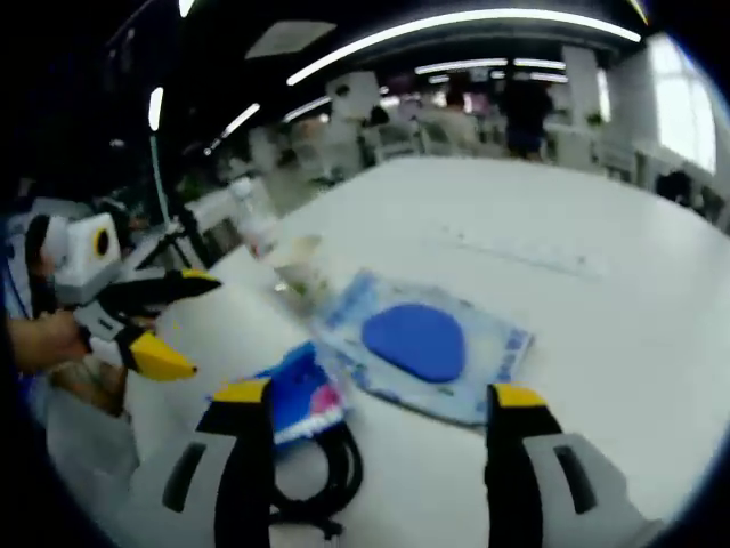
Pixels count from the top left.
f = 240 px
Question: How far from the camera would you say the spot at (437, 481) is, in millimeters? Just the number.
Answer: 125

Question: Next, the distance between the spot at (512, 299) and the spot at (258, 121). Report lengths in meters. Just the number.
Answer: 5.173

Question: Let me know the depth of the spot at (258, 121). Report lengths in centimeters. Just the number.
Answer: 361.3

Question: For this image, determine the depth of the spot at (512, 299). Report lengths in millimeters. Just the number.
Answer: 242

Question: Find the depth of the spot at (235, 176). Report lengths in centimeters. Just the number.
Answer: 380.7

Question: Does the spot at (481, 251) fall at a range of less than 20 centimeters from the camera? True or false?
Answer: false

